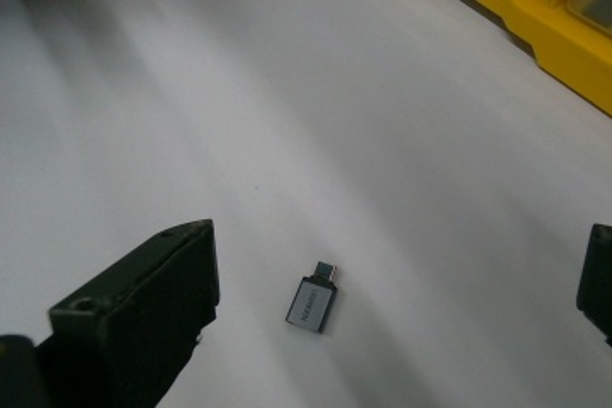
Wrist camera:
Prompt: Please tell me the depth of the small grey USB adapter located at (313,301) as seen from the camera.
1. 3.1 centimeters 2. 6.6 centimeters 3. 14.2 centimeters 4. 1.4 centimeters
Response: 3

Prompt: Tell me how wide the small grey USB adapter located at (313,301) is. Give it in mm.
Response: 15 millimeters.

